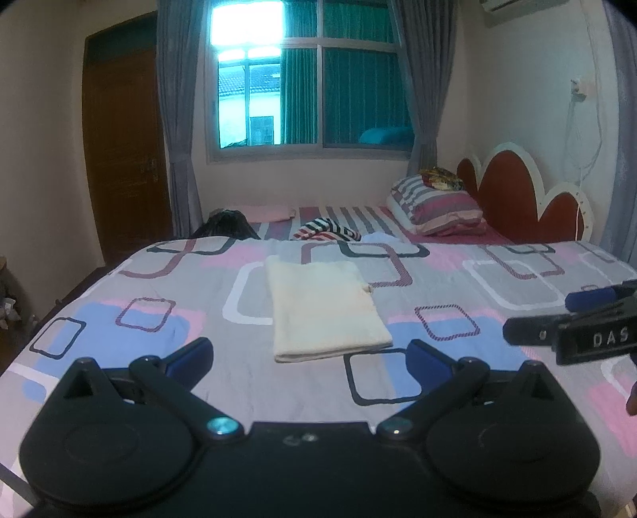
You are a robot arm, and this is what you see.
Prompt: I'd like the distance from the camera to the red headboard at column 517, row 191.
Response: Roughly 140.6 centimeters

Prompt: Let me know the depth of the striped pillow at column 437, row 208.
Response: Roughly 161.6 centimeters

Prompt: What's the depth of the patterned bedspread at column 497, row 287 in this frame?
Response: Roughly 59.4 centimeters

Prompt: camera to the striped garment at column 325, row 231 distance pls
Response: Roughly 126.6 centimeters

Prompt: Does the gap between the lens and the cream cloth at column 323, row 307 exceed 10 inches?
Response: Yes

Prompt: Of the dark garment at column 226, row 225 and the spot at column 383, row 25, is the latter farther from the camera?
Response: Yes

